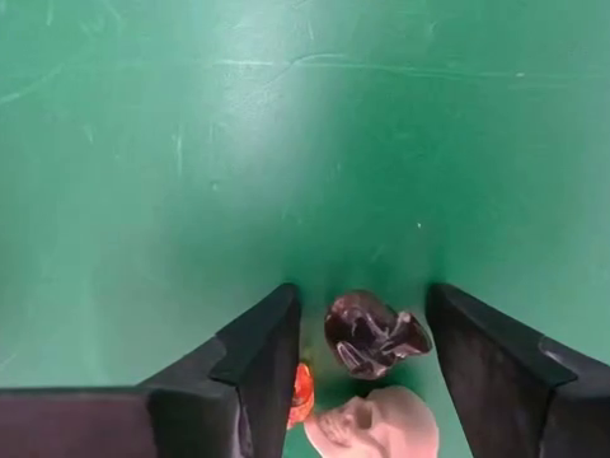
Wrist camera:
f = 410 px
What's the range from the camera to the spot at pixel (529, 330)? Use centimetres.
7.4 centimetres
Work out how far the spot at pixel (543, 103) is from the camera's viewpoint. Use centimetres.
8.9 centimetres
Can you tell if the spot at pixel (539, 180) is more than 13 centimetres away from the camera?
no
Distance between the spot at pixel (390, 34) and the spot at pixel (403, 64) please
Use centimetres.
0.7 centimetres
